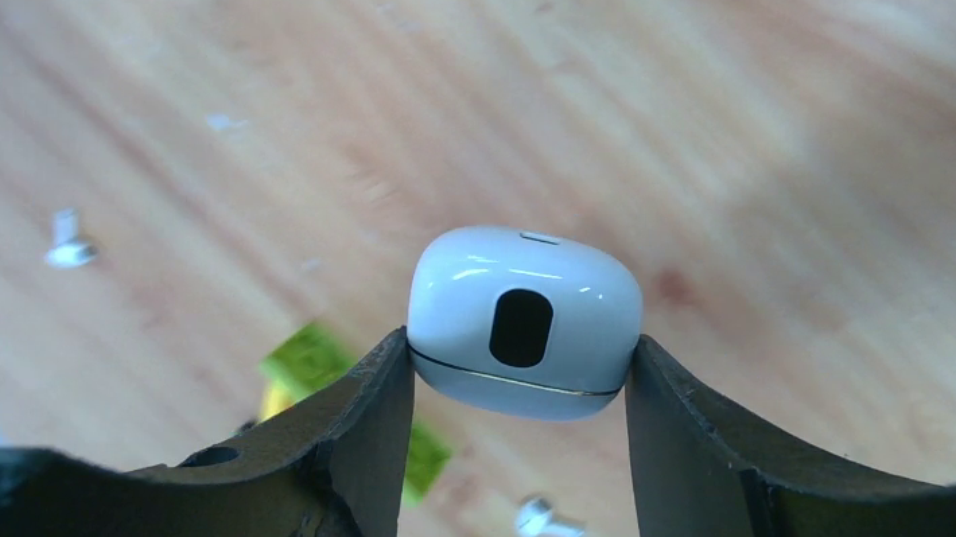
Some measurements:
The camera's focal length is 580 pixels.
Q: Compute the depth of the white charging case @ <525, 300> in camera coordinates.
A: It's about 12.2 cm away.
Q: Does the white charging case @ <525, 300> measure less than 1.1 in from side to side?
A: Nope
